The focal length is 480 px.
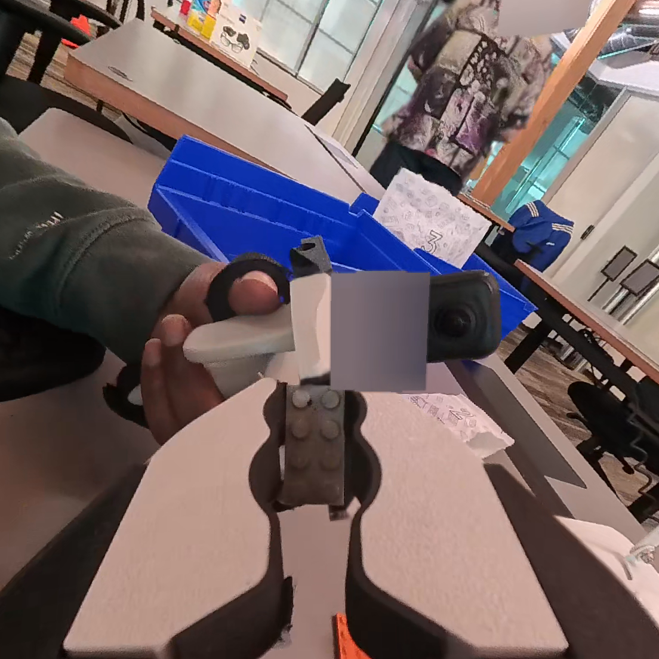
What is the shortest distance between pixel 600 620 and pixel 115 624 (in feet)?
0.22

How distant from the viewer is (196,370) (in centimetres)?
20.8

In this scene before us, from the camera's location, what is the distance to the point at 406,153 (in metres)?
2.12

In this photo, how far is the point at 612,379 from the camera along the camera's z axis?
1.87m

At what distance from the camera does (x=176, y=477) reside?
3.41 inches

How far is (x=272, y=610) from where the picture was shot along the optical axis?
0.07 meters

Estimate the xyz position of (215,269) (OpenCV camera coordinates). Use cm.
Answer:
(-6.0, -2.8, 25.9)

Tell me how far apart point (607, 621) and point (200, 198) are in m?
0.53

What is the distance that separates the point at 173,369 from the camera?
0.21m

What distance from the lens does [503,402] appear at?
68.3 centimetres

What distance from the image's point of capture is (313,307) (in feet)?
0.48

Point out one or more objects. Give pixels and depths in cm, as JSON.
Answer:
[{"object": "blue bin", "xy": [256, 208], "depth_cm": 58.0}, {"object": "dark grey studded brick", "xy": [311, 452], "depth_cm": 12.4}]

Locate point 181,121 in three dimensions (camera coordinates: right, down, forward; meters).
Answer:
(-0.225, -0.299, 0.784)
